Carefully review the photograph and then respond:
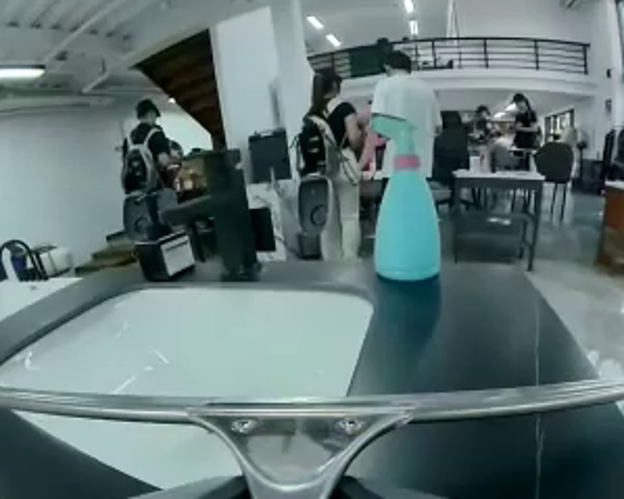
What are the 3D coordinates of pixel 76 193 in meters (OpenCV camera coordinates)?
(-3.887, -1.130, 4.664)

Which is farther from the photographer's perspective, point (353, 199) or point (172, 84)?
point (172, 84)

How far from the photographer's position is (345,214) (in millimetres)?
2613

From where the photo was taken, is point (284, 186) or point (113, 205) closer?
point (284, 186)

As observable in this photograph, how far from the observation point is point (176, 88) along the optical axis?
460.0 cm

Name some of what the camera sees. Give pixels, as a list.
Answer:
- black tap [238,232]
- basin [184,349]
- teal spray bottle [403,211]
- long metal blade [299,404]

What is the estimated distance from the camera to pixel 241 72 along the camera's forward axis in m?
3.812

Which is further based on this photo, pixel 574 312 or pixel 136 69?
pixel 136 69

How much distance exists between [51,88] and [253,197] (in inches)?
153.05

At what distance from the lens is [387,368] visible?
0.252m

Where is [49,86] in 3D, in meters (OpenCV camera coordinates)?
(-3.717, -2.616, 3.764)

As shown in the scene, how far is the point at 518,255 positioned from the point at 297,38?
2938 millimetres

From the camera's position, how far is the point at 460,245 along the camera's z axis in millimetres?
2819

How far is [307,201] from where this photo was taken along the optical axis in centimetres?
258.7

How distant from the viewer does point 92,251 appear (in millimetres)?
4954

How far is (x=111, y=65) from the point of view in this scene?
3728 mm

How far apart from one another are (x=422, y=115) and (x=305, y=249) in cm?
176.2

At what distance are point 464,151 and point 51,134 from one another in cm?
583.0
